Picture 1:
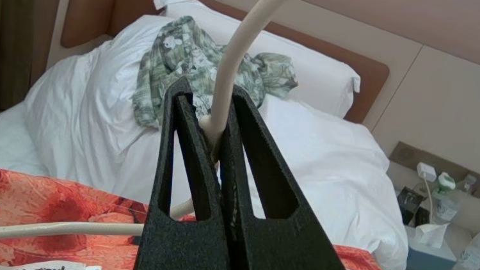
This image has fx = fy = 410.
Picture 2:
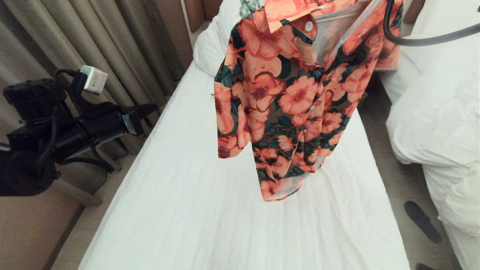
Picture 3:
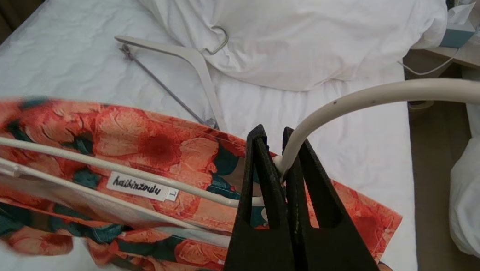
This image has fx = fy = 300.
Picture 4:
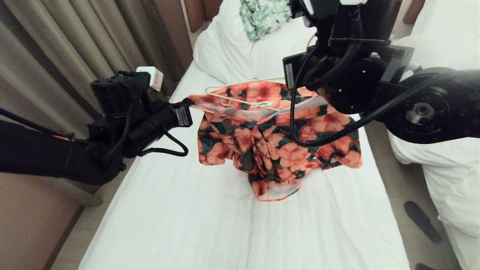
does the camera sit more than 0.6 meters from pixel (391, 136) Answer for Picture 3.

Yep

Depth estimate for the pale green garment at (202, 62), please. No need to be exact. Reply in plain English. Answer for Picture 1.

I'd estimate 1.0 meters.

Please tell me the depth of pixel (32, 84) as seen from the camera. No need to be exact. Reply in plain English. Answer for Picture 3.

0.8 meters, roughly.

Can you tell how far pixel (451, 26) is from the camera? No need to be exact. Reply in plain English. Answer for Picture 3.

1.2 meters, roughly.

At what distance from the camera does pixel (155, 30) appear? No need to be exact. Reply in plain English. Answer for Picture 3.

0.9 meters or so.

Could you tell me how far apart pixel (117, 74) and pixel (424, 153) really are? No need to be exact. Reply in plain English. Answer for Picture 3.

Just about 1.5 meters.

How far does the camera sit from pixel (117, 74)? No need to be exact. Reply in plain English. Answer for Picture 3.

0.8 meters.

